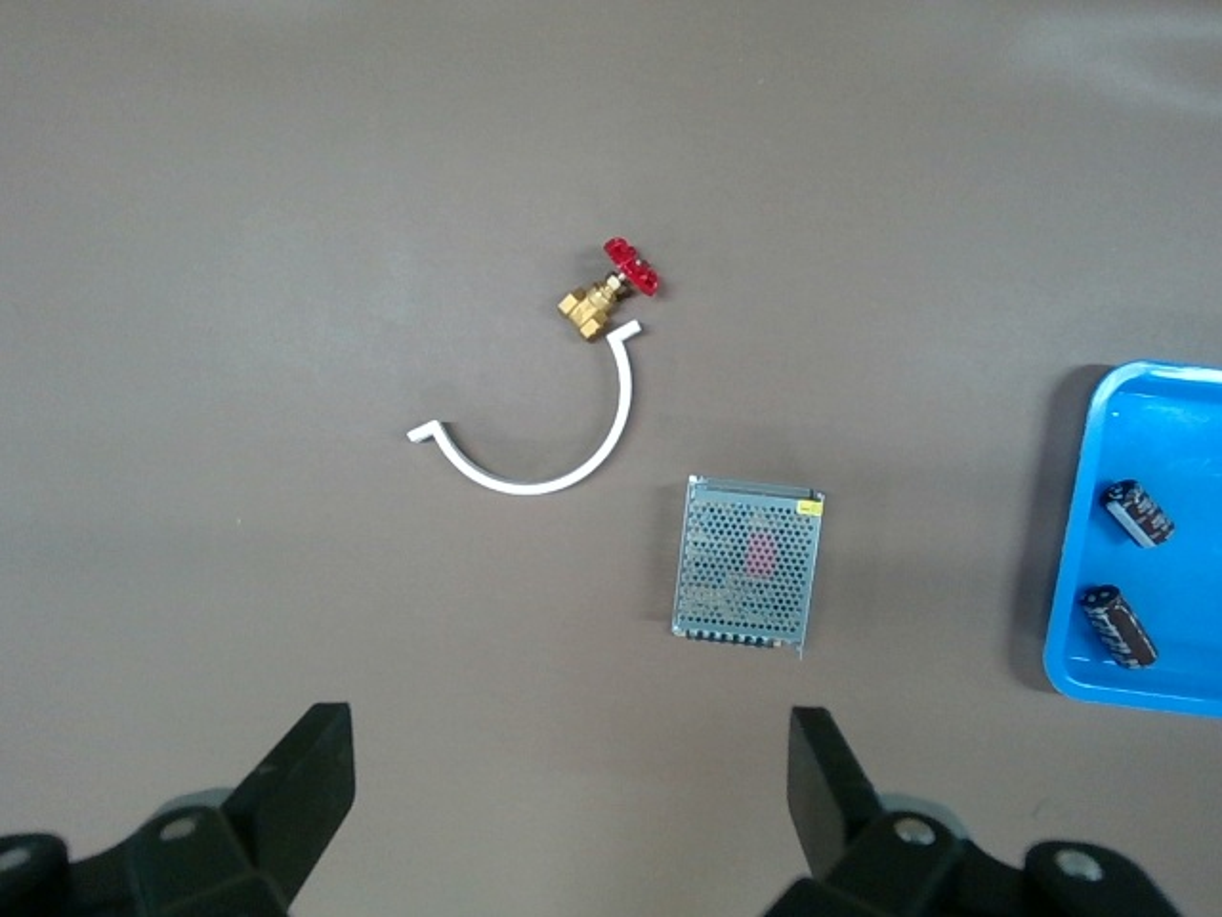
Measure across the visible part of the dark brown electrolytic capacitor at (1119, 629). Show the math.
Real span ≈ 6.9 cm
Edges: (1094, 588), (1143, 668)
Span in the image = √((1143 − 1094)² + (668 − 588)²) = 94 px
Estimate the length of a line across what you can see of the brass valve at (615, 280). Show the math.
Real span ≈ 7.0 cm
Edges: (571, 321), (640, 258)
Span in the image = √((640 − 571)² + (321 − 258)²) = 93 px
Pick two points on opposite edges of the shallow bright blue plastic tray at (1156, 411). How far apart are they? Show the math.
Real span ≈ 26.2 cm
Edges: (1133, 363), (1133, 705)
Span in the image = 705 − 363 = 342 px
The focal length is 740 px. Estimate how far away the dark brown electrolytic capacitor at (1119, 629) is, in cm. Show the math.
Distance = focal length × real span ÷ span in the image = 740 × 6.9 ÷ 94 = 54.3 cm
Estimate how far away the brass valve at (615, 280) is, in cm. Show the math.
Distance = focal length × real span ÷ span in the image = 740 × 7.0 ÷ 93 = 55.7 cm
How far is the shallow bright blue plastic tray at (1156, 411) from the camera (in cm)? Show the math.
Distance = focal length × real span ÷ span in the image = 740 × 26.2 ÷ 342 = 56.7 cm
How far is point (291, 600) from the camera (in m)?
0.615
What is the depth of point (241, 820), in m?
0.114
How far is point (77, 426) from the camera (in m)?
0.606
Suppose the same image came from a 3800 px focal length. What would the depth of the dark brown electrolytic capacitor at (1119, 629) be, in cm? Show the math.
Distance = focal length × real span ÷ span in the image = 3800 × 6.9 ÷ 94 = 278.9 cm
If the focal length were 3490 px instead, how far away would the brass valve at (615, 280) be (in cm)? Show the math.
Distance = focal length × real span ÷ span in the image = 3490 × 7.0 ÷ 93 = 262.7 cm
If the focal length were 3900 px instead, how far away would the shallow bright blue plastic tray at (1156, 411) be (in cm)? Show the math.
Distance = focal length × real span ÷ span in the image = 3900 × 26.2 ÷ 342 = 298.8 cm
